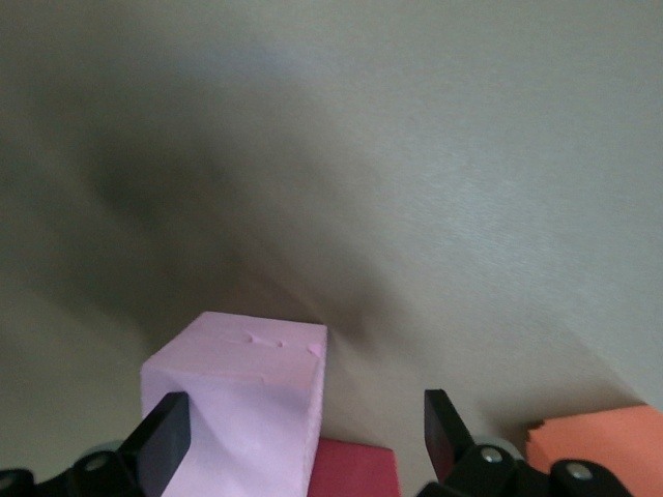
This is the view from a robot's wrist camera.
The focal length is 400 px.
the orange block at x=601, y=440 camera depth: 17.9 cm
the spot at pixel x=369, y=403 or the spot at pixel x=509, y=69 nearer camera: The spot at pixel x=509, y=69
sensor-to-red block at x=352, y=471 distance: 18.7 cm
distance from camera to the spot at pixel x=113, y=69: 17.5 cm
